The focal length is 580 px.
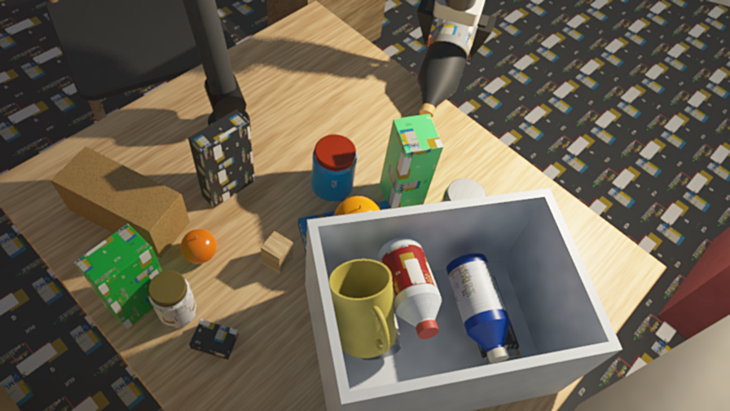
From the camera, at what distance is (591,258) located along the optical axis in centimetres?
109.6

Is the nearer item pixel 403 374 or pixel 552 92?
pixel 403 374

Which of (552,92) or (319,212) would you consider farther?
(552,92)

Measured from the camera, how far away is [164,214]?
37.40 inches

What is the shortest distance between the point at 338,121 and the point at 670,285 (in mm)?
1330

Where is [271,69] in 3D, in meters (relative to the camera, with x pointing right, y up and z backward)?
(-0.206, 0.300, -1.275)

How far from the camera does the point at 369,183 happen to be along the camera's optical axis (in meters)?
1.138

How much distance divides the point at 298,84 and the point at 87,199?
0.508 meters

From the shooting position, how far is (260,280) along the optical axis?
1.004 m

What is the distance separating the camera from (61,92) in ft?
6.779

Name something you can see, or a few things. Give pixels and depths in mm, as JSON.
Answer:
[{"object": "box", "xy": [223, 157], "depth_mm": 984}, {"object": "jar", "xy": [333, 167], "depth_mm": 1013}]

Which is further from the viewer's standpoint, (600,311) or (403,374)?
(403,374)

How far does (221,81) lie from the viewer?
1022mm

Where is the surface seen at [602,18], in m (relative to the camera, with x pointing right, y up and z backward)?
(1.071, 0.843, -2.603)

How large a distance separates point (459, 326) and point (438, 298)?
194 millimetres

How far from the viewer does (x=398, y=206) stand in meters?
1.086

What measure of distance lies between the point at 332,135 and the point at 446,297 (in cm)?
35.4

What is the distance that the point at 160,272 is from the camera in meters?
0.888
